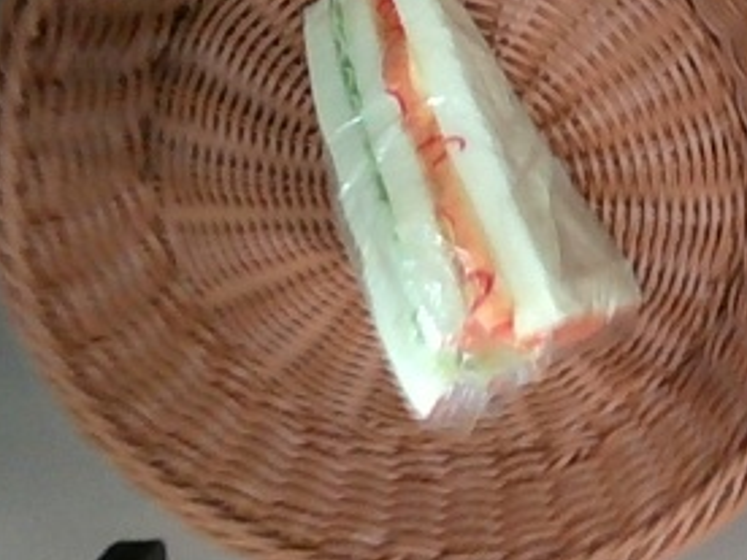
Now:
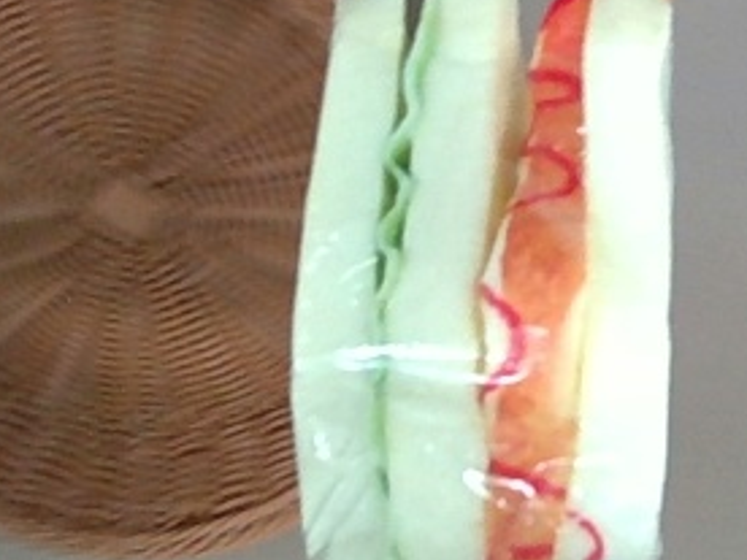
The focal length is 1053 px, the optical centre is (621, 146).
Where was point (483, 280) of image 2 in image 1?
moved
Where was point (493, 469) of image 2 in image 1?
moved
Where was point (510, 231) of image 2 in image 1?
moved
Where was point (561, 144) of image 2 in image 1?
moved
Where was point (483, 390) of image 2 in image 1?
moved
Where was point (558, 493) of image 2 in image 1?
moved
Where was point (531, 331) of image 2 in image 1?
moved
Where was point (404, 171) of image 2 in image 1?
moved
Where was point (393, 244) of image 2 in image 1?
moved
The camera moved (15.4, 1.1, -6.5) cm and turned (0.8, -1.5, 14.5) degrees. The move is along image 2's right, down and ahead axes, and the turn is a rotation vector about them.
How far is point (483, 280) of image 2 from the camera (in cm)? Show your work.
Match in image 1: it moved, so can't triangulate
Estimated depth ≈ 12.0 cm
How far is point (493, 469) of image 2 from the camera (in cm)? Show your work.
Match in image 1: it moved, so can't triangulate
Estimated depth ≈ 11.4 cm
